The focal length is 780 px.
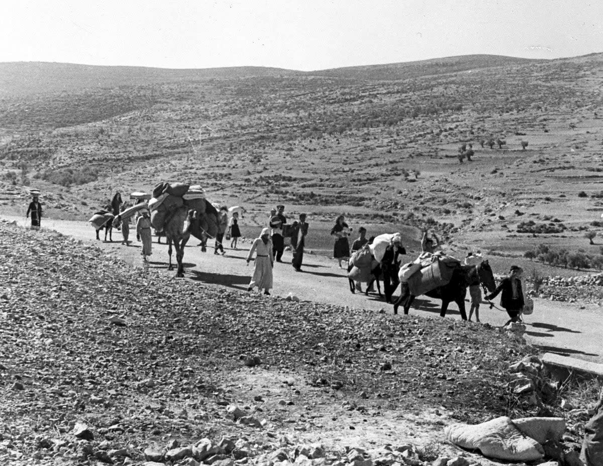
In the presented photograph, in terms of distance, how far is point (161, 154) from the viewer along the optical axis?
60.5m

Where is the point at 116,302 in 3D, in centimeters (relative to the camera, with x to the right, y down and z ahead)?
(-304, 115, 1287)

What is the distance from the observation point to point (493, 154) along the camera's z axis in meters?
50.2

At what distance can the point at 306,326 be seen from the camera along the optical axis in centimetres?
1245

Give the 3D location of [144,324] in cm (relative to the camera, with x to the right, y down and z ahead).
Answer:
(-236, 137, 1177)

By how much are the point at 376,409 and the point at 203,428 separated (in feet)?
7.67

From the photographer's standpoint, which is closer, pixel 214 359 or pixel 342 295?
pixel 214 359

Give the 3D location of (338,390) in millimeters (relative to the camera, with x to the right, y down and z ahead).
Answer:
(463, 1973, 9789)

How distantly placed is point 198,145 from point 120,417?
187ft

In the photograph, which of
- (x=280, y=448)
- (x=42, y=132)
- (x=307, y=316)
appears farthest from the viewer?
(x=42, y=132)

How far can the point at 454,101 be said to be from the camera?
74.2 meters

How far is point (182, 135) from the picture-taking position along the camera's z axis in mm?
69188

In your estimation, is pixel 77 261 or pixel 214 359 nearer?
pixel 214 359

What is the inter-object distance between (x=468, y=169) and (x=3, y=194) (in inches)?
1031

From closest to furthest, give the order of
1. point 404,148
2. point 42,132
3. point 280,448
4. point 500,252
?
point 280,448, point 500,252, point 404,148, point 42,132

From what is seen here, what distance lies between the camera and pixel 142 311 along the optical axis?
1251 centimetres

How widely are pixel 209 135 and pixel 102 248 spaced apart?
4583cm

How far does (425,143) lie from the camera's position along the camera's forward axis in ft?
182

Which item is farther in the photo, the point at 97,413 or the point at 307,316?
the point at 307,316

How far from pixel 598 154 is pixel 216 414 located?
43242 millimetres

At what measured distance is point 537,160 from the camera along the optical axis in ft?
154

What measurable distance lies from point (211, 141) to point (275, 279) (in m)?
46.3

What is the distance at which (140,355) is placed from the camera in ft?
33.6
